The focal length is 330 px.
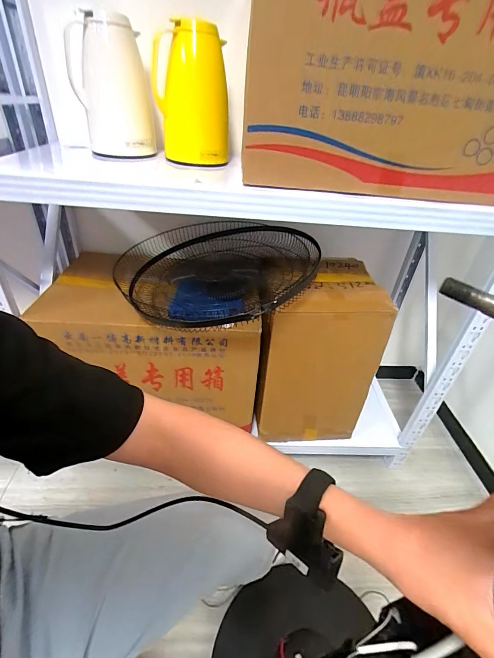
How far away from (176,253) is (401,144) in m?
0.698

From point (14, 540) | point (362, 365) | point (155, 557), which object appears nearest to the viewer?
point (14, 540)

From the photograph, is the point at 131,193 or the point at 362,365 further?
the point at 362,365

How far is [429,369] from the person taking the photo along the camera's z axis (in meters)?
1.030

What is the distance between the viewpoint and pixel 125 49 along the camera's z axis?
740 mm

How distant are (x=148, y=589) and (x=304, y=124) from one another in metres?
0.773

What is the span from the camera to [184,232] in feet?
3.505

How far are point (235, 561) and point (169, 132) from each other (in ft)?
3.714

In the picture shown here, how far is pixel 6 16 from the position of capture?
0.772 meters

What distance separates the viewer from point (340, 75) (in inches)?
21.55

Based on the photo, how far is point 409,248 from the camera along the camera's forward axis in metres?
1.068

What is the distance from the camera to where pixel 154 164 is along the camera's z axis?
2.725ft

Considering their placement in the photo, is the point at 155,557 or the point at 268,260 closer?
the point at 155,557

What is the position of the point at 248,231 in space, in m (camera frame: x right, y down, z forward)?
(0.004, -0.323, 1.057)

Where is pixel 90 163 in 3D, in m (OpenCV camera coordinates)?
(-0.418, -0.443, 0.862)

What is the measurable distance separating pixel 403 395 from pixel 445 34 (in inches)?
53.81

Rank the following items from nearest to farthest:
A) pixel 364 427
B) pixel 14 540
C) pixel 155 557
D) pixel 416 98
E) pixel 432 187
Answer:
pixel 14 540
pixel 155 557
pixel 416 98
pixel 432 187
pixel 364 427

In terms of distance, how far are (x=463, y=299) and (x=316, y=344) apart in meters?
0.760

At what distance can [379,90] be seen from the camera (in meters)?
0.516

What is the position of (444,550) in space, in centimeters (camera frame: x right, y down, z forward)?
(13.8, 15.5, 23.1)

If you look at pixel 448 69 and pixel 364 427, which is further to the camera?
pixel 364 427

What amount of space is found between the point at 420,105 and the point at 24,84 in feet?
3.201

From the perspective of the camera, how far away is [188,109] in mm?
930
